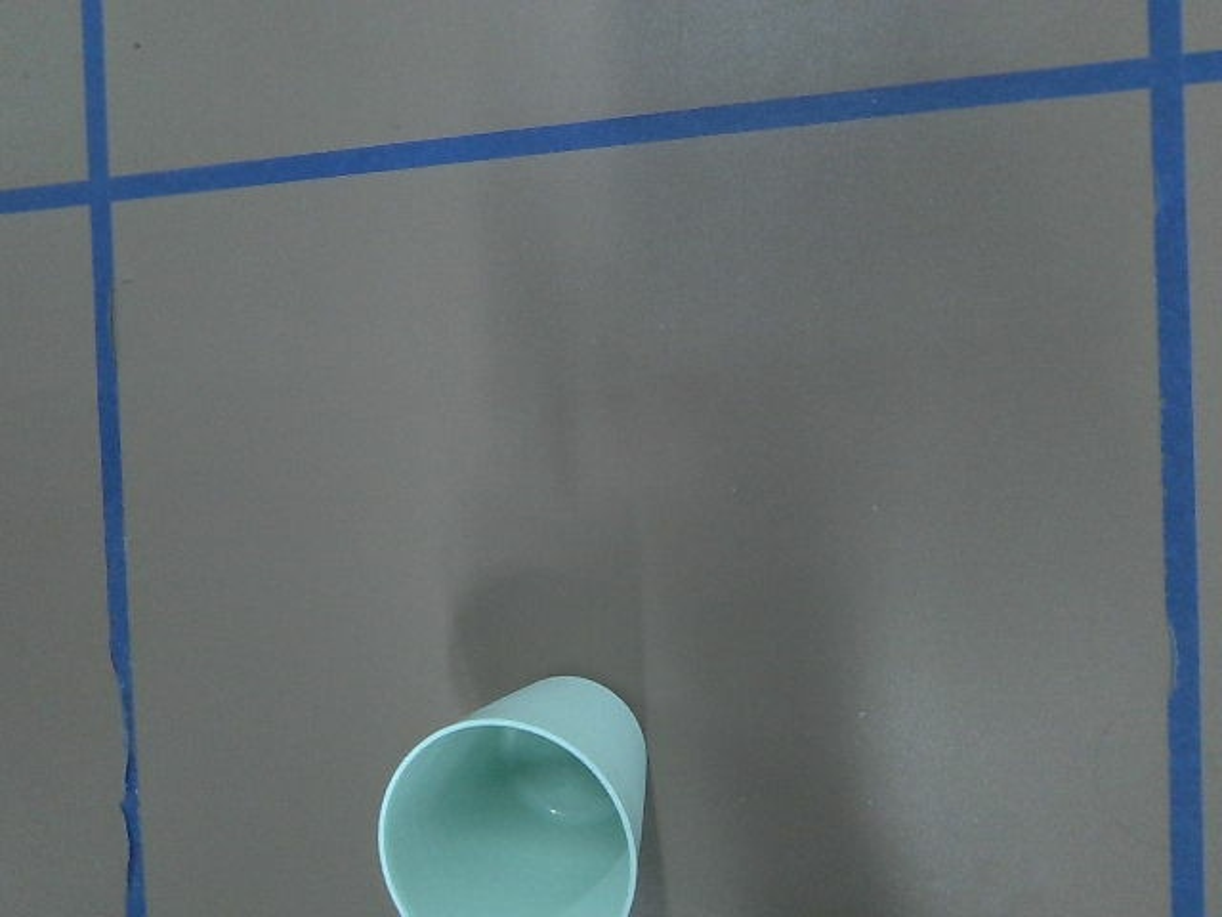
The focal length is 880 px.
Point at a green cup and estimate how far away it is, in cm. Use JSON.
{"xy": [510, 810], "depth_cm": 32.6}
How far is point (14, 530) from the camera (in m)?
0.379
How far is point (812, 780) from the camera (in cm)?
31.8
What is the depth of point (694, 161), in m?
0.320
